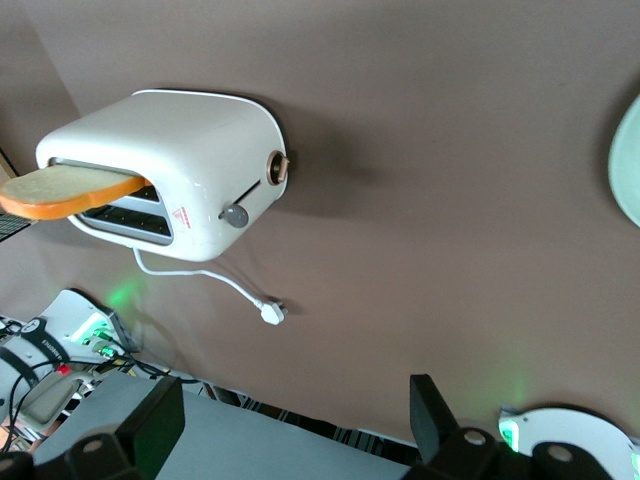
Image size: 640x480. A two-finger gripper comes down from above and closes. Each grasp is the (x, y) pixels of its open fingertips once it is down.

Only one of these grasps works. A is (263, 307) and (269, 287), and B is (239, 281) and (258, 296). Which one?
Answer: A

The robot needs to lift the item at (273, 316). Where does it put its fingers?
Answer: [[268, 285], [295, 320]]

